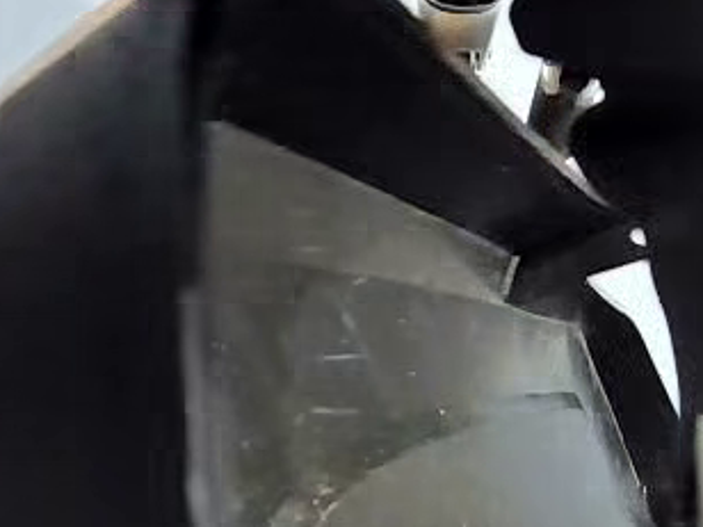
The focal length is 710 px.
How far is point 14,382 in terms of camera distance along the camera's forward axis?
0.06m

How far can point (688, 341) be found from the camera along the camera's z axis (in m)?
0.07

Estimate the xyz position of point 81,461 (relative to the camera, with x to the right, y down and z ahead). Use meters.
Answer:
(-0.020, 0.015, 0.052)

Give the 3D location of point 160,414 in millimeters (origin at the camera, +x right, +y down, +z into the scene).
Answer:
(-13, 11, 51)

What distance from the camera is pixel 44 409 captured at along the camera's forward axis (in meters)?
0.06

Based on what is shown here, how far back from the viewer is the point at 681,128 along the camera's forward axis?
57mm

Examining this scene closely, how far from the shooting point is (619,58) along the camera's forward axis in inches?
2.29

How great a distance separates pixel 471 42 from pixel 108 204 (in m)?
0.09

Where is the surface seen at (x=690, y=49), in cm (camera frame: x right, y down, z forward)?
(2.5, -1.6, 5.3)

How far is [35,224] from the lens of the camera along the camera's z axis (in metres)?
0.07

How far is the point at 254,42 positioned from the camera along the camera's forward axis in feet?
0.34

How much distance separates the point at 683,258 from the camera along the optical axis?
63 mm

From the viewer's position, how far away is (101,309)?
0.187 ft
